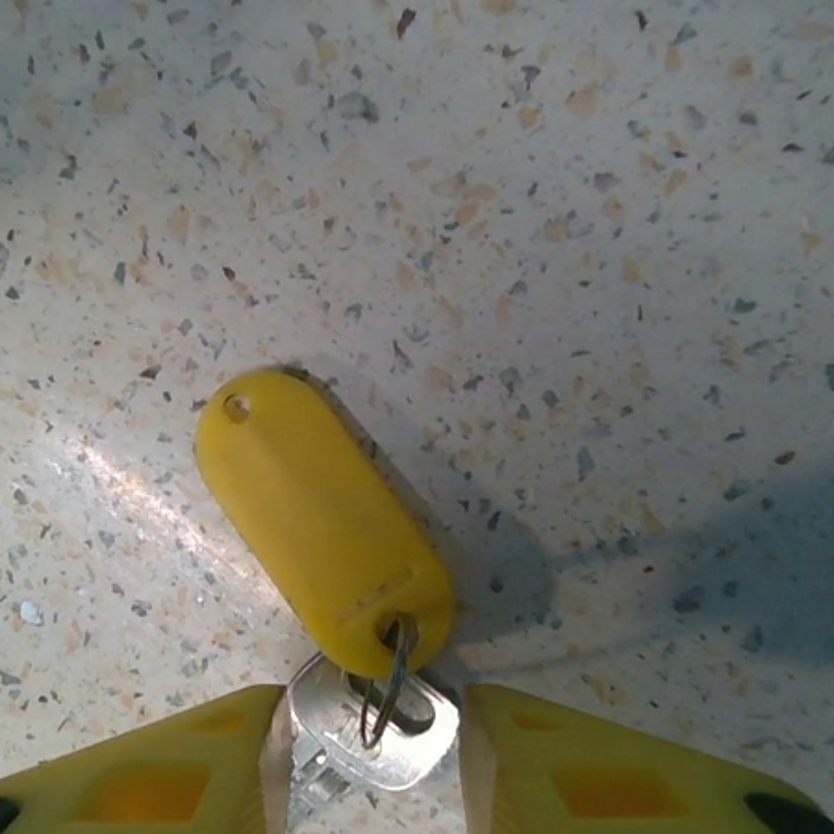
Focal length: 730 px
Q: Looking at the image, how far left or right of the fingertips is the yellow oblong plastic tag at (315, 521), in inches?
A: 0.3 to the left
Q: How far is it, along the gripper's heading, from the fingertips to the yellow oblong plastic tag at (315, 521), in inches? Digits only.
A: 0.7
